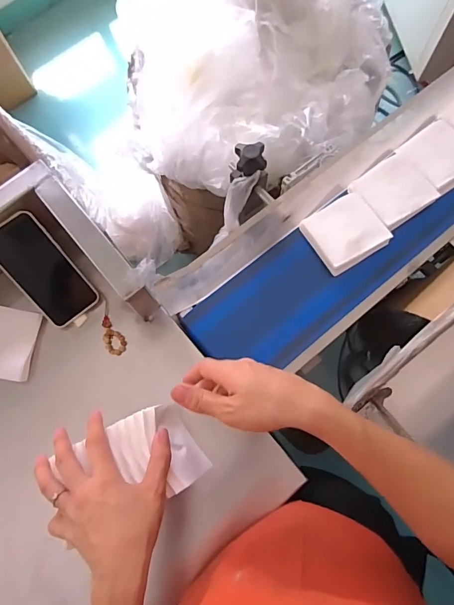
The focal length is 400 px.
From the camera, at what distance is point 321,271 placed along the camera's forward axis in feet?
1.88

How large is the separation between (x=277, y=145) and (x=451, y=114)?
30.7 centimetres

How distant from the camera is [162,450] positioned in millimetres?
422

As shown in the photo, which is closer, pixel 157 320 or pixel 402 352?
pixel 402 352

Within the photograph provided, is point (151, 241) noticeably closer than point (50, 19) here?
Yes

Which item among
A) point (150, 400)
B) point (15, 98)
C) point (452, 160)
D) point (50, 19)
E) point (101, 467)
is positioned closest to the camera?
point (101, 467)

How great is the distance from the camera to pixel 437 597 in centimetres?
55.5

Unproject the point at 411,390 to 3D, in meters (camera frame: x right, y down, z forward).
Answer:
(1.046, 0.497, 2.256)

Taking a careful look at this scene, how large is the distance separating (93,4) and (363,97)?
1971mm

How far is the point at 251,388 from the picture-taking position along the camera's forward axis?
369mm

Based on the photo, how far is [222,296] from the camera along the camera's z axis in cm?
57.0

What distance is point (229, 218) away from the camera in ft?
2.09

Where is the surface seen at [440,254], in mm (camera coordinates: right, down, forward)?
(338, -75, 633)

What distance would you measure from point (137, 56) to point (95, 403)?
86.0 centimetres

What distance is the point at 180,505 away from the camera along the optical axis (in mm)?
606

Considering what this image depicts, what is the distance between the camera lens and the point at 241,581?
1.089 feet

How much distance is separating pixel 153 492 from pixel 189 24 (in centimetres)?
103.1

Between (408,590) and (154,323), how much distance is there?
41.9cm

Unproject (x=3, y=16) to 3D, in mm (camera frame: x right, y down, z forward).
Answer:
(-1026, -1314, 1829)

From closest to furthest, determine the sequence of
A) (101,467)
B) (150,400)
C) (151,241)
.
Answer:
(101,467) → (150,400) → (151,241)

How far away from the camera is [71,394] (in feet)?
1.79

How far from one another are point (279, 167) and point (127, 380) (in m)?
0.53

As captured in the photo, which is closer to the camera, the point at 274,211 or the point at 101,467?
the point at 101,467
